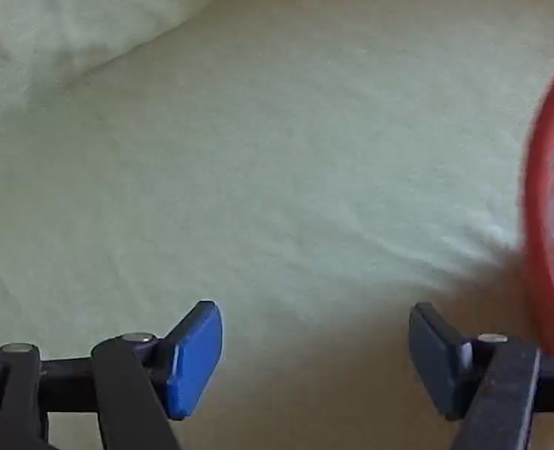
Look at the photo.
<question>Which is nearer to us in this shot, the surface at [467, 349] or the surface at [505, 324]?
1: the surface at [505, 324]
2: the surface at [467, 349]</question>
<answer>2</answer>
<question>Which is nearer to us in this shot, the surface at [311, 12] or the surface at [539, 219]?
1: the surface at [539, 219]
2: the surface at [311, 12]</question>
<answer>1</answer>
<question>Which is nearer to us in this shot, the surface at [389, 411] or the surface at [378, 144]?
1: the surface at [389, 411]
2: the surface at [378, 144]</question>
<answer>1</answer>
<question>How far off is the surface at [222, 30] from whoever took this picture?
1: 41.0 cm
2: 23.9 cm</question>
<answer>1</answer>
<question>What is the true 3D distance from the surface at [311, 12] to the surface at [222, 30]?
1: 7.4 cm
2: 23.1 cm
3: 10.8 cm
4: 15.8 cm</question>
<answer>1</answer>
